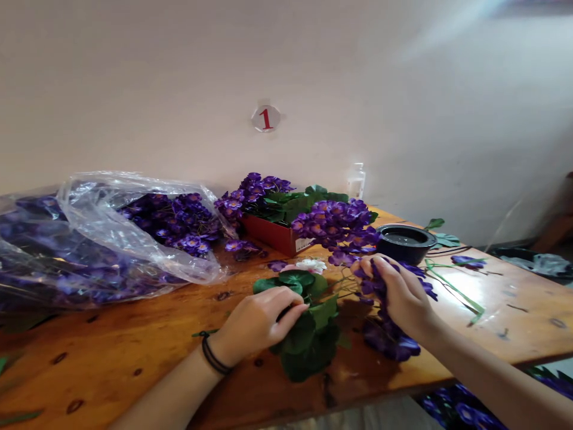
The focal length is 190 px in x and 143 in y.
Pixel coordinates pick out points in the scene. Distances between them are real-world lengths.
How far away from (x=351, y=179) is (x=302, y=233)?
1.787 feet

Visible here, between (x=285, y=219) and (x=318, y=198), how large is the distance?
111mm

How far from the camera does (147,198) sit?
1.718 feet

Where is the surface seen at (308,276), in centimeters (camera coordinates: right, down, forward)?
(3.6, 14.2, 33.1)

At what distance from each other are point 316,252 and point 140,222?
52.8cm

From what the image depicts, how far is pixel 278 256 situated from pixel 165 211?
0.390 meters

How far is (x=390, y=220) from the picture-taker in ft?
2.239

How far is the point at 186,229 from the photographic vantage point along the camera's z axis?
554mm

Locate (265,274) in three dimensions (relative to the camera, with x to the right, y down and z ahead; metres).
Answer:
(-0.049, 0.183, 0.429)

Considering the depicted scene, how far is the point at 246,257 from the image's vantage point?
0.492 m

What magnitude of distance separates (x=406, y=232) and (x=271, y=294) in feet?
1.347

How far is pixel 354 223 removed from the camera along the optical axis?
365 millimetres

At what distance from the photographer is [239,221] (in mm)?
598

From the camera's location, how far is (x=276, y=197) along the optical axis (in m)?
0.575

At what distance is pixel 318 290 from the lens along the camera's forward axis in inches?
11.88

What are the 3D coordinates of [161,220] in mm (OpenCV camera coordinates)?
(-395, 22, 545)

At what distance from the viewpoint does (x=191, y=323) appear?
30.9 centimetres

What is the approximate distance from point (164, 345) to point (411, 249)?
20.73 inches
